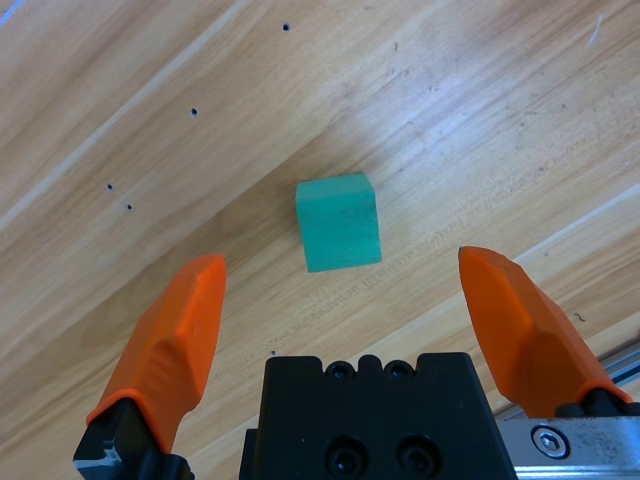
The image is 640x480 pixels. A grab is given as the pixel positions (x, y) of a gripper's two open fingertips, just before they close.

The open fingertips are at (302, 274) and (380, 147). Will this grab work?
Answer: Yes

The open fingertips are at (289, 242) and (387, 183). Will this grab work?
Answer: Yes

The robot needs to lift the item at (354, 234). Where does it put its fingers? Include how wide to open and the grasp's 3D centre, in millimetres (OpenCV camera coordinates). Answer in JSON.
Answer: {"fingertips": [[283, 222], [389, 206]], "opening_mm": 63, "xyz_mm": [10, -17, 231]}

